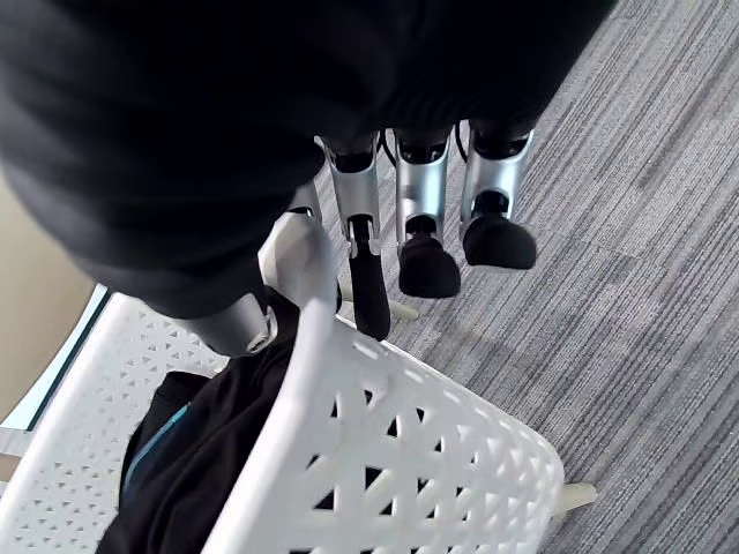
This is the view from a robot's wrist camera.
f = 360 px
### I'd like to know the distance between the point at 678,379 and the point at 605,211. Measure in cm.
about 27.4 centimeters

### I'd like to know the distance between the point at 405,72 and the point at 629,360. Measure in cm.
about 61.3 centimeters

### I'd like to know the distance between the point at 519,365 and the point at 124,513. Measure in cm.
about 57.6 centimeters

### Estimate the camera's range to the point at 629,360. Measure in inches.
about 20.5 inches

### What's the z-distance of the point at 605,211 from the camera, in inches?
about 23.5 inches

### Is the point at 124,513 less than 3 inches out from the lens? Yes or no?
no

